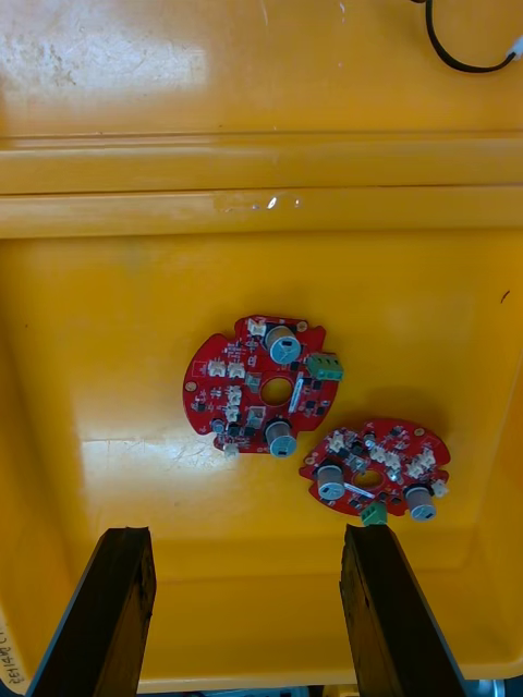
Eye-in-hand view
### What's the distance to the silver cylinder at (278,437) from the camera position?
246 mm

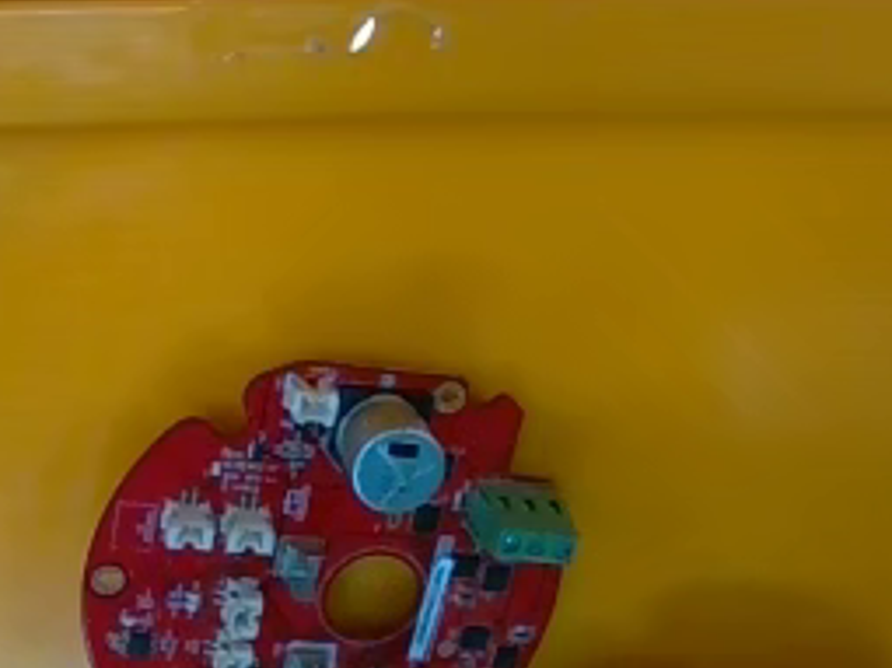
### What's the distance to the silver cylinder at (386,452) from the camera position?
229 mm

